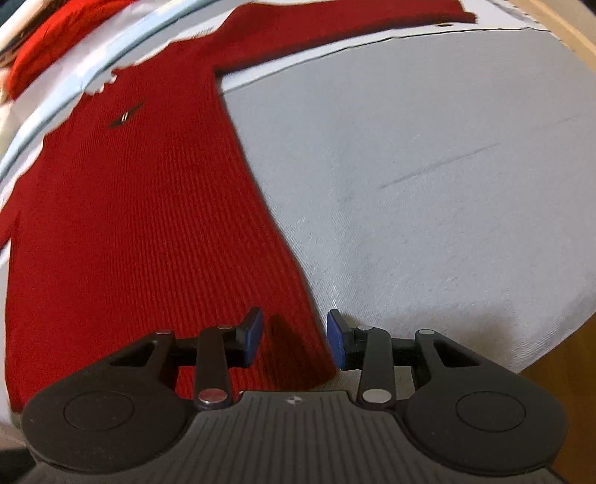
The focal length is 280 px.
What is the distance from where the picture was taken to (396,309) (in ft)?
0.610

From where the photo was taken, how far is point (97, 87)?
449mm

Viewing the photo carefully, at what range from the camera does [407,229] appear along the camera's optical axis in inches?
7.96

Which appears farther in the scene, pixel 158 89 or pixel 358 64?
pixel 158 89

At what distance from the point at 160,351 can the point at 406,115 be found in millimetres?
274

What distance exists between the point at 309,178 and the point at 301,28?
0.268 metres

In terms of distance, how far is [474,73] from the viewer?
23.8cm

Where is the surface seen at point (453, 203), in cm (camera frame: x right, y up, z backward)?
(12.9, 3.8, -20.0)

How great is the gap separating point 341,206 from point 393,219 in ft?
0.141

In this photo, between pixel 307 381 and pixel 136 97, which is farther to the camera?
pixel 136 97

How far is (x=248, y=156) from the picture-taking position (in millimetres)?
259

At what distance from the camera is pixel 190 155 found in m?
0.262

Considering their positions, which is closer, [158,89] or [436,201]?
[436,201]

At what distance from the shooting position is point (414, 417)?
48 millimetres

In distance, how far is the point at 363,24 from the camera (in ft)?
0.952

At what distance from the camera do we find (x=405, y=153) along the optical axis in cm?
22.3

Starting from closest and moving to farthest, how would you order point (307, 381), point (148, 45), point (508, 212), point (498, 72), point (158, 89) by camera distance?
1. point (307, 381)
2. point (508, 212)
3. point (498, 72)
4. point (158, 89)
5. point (148, 45)

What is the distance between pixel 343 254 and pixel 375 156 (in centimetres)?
9.4

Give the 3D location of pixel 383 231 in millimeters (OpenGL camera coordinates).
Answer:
(67, 15, -206)

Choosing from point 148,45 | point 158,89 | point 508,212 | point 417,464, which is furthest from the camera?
point 148,45

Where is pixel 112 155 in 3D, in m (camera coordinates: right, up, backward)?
(-0.245, 0.128, -0.301)

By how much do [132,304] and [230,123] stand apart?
0.207m

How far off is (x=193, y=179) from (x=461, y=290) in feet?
0.822
